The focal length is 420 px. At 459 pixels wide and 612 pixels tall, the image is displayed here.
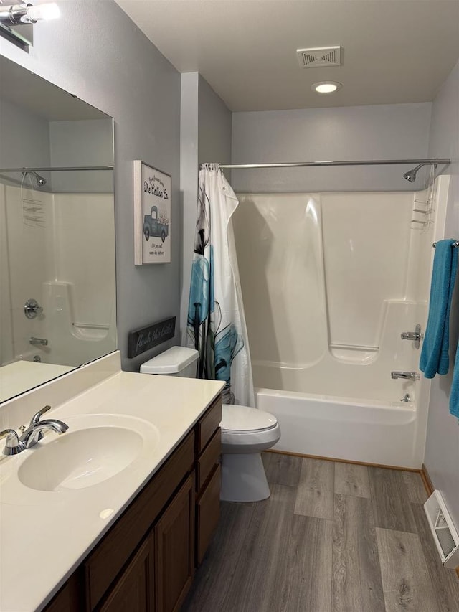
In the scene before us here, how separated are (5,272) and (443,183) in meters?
2.30

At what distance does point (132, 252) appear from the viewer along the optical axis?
204cm

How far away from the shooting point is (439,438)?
7.47 ft

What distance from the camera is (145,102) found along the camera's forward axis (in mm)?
2115

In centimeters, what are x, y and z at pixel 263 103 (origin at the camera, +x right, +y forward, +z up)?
(25, 310, 148)

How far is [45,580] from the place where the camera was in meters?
0.74

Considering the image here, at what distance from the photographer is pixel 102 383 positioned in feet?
5.86

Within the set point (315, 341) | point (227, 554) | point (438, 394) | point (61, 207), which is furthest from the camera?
point (315, 341)

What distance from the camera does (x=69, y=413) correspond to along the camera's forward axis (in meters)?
1.47

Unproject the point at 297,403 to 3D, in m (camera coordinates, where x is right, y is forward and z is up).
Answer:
(0.43, 2.70, -0.62)

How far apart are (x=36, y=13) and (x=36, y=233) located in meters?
0.63

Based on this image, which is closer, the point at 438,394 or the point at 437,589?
the point at 437,589

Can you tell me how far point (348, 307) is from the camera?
328 centimetres

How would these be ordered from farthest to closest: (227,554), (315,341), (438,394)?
1. (315,341)
2. (438,394)
3. (227,554)

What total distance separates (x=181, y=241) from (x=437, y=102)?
1.93 metres

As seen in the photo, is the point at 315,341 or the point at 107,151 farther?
the point at 315,341

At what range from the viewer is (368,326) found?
3234 millimetres

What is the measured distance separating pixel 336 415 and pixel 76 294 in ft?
5.84

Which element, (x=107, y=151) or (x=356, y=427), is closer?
(x=107, y=151)

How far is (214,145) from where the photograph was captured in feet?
9.56

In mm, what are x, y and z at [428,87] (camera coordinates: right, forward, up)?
(1268, 2705, 1393)

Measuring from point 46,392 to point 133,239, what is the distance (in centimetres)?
87

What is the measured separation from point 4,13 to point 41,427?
117cm
